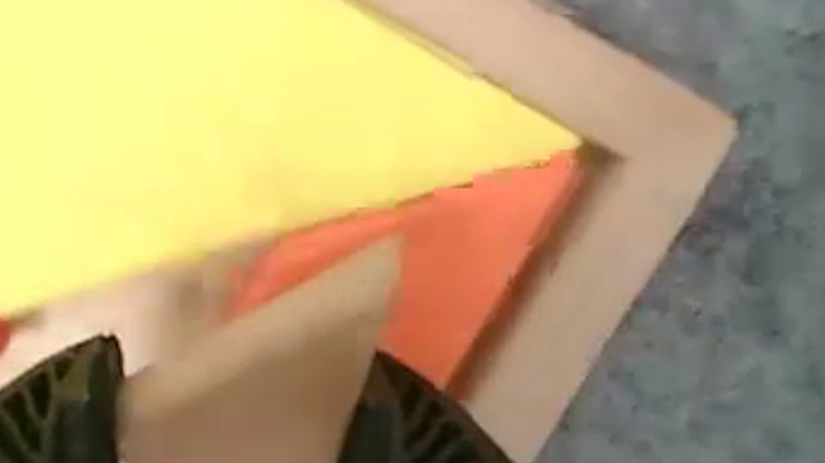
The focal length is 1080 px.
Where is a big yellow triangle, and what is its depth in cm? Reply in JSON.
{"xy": [148, 97], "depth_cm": 11.8}
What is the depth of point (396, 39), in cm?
11.7
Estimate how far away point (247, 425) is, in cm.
11.2
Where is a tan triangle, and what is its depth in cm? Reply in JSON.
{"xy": [232, 423], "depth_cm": 11.2}
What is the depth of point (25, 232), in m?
0.121
